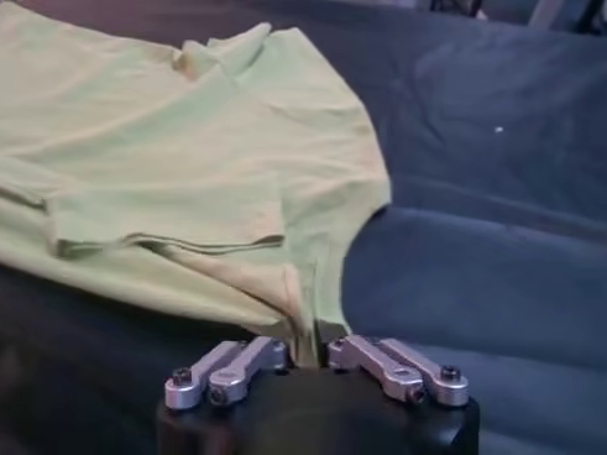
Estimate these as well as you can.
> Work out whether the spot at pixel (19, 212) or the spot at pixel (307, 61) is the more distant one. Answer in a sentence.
Of the spot at pixel (19, 212) and the spot at pixel (307, 61), the more remote from the camera is the spot at pixel (307, 61).
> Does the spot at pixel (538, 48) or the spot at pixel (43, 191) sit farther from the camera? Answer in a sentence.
When the spot at pixel (538, 48) and the spot at pixel (43, 191) are compared by camera distance, the farther is the spot at pixel (538, 48).
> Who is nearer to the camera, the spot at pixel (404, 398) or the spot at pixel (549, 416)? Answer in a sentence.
Of the spot at pixel (404, 398) and the spot at pixel (549, 416), the one in front from the camera's view is the spot at pixel (404, 398).
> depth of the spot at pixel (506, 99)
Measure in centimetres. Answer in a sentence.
From the lens, the spot at pixel (506, 99) is about 44.8 cm away.
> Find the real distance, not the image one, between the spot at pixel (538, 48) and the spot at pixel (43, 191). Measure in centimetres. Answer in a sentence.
Taking depth into account, the spot at pixel (538, 48) and the spot at pixel (43, 191) are 57.2 cm apart.
